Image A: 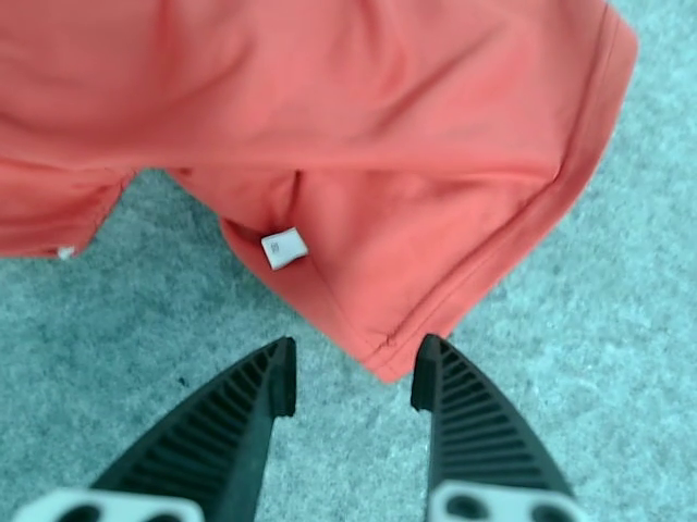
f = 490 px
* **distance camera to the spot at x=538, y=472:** 83 mm
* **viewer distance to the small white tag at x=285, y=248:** 197 mm
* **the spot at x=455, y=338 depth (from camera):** 211 mm
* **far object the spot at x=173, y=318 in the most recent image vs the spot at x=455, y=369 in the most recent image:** the spot at x=173, y=318 in the most recent image
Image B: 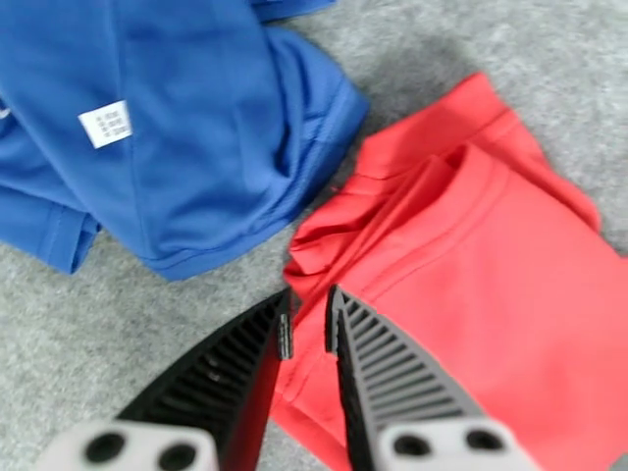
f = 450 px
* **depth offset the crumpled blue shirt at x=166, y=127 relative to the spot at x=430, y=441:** 96 mm
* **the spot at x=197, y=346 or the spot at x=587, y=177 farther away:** the spot at x=587, y=177
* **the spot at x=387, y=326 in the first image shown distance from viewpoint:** 194 mm
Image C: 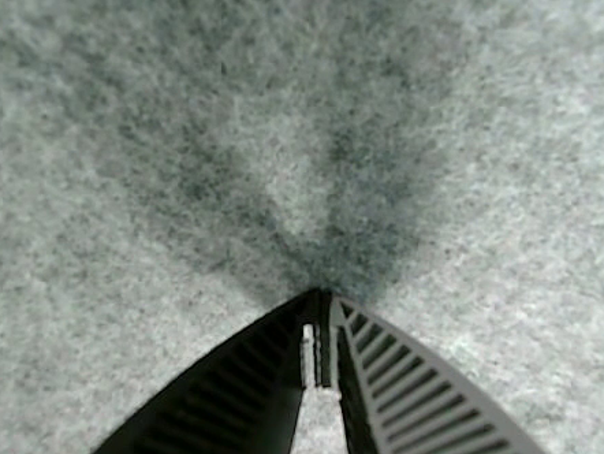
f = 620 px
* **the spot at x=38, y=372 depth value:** 163 mm
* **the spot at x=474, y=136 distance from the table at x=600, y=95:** 25 mm
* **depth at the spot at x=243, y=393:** 99 mm
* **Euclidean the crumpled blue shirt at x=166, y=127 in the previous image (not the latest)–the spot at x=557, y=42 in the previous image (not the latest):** 159 mm
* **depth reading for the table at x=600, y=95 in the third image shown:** 118 mm
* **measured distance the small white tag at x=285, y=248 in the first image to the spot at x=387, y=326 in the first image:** 51 mm
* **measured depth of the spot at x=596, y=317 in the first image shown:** 222 mm
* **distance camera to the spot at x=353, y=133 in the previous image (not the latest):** 184 mm
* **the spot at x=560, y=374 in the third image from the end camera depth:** 213 mm
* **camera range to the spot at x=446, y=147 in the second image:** 178 mm
